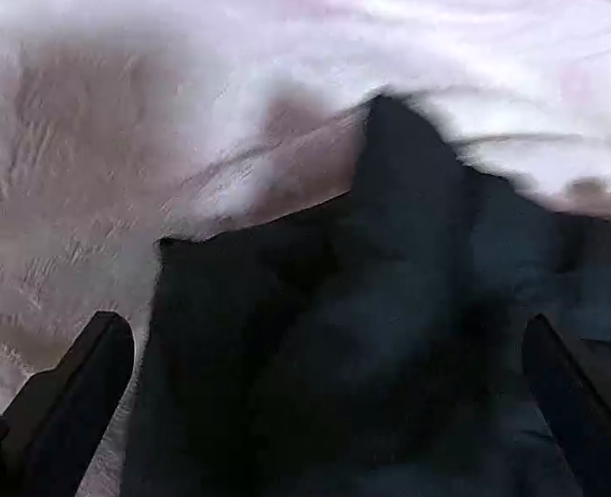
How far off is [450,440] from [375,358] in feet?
0.09

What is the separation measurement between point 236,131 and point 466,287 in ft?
0.36

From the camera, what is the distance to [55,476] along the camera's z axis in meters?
0.07

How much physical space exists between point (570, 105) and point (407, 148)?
199 mm

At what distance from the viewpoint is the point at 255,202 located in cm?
17.9

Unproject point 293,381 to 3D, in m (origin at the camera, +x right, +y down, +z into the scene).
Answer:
(-0.003, 0.032, 0.123)

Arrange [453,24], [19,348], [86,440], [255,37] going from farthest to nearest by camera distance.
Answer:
[453,24] > [255,37] > [19,348] > [86,440]

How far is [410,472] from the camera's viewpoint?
10.7 centimetres

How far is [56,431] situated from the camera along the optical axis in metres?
0.08

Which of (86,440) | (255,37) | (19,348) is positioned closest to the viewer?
(86,440)

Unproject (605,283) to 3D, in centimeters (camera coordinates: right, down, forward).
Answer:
(8.6, 1.3, 13.4)

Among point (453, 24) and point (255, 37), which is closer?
point (255, 37)

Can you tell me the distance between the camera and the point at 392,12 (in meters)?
0.27

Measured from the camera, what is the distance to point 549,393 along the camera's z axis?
9.4 centimetres

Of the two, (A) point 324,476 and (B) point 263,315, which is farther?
(B) point 263,315

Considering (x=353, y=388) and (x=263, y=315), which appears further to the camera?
(x=263, y=315)

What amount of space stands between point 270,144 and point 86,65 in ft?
0.27

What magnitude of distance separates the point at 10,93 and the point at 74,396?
0.462 feet

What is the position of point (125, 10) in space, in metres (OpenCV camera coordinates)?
(-0.083, -0.104, 0.209)

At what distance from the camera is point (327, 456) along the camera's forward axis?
11.2 centimetres

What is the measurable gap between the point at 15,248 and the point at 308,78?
14.3cm

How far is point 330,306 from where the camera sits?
127mm

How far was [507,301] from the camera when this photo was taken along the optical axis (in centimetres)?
13.2
